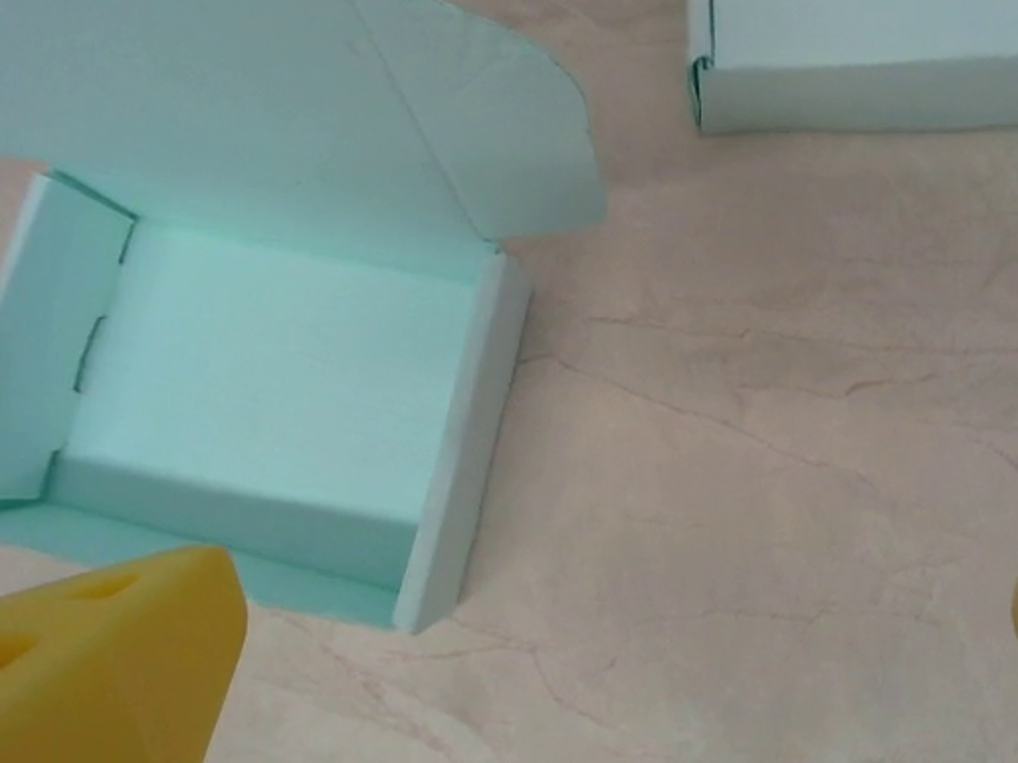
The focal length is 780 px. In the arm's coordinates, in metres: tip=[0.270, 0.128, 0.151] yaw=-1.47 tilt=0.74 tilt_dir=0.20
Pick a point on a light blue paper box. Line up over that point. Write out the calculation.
Light blue paper box: at (254, 335)
Where the gripper would land: (668, 541)
Error right in the picture ≈ -0.136 m
Error up in the picture ≈ 0.066 m
Picture right, in the arm's axes = (cos(yaw), sin(yaw)) = (cos(-1.47), sin(-1.47)) = (0.101, -0.995)
Picture up, in the arm's axes = (-sin(yaw), cos(yaw)) = (0.995, 0.101)
Move = error right × picture right + error up × picture up = -0.136 × (0.101, -0.995) + 0.066 × (0.995, 0.101) = (0.052, 0.142) m
Goal = tip + move = (0.270, 0.128) + (0.052, 0.142) = (0.322, 0.270) m
Distance to move = √(0.052² + 0.142²) = 0.151 m
Already lined up (within 0.02 m)? 0.151 ≥ 0.02, so no
